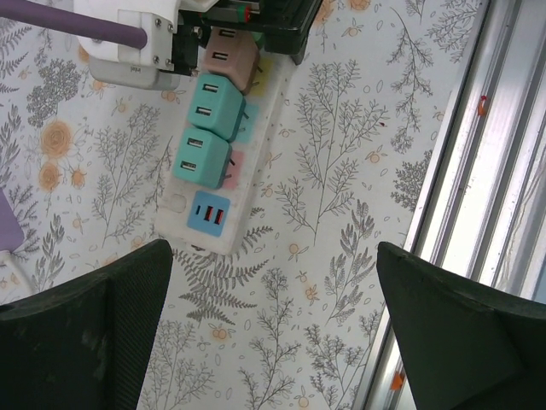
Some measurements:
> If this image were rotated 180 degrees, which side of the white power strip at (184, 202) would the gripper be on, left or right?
left
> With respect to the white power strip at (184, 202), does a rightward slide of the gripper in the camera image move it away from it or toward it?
away from it
